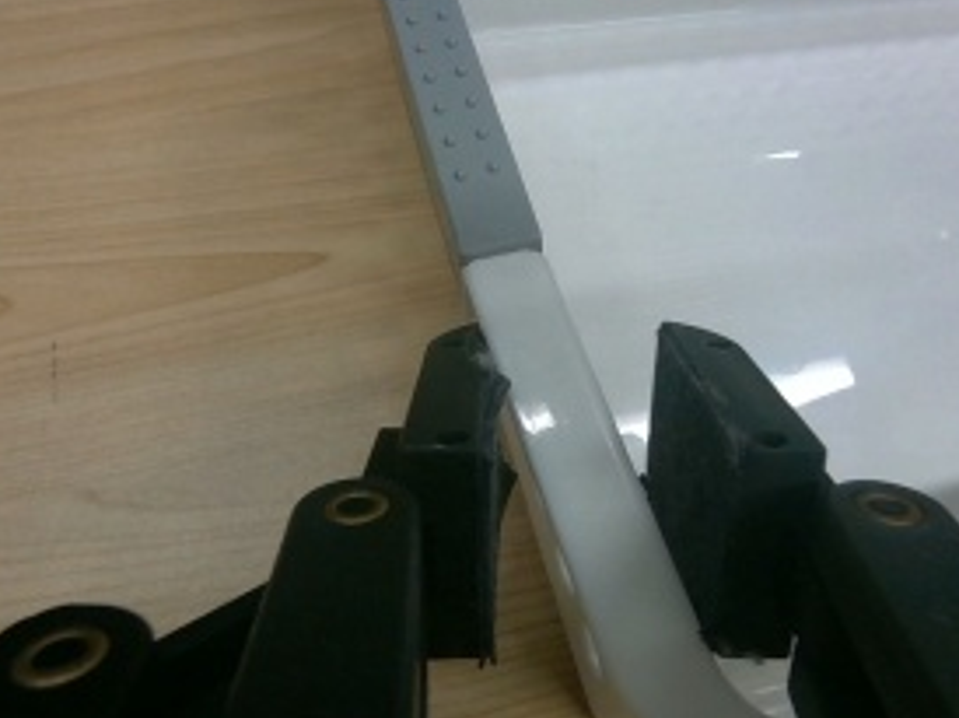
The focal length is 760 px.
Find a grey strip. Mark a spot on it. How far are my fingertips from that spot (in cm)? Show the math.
Where the fingertips would meet: pixel (572, 415), depth ≈ 11.4 cm
Grey strip: pixel (467, 117), depth ≈ 12.6 cm
Forward = object depth - fingertip depth = 12.6 - 11.4 = 1.2 cm
Right of the fingertips ≈ -1.6 cm
Down from the fingertips ≈ -4.8 cm
Total distance = sqrt(forward^2 + right^2 + down^2) = sqrt(1.2^2 + (-1.6)^2 + (-4.8)^2) = 5.2 cm
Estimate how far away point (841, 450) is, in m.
0.179
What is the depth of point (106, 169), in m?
0.195
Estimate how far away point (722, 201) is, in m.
0.211
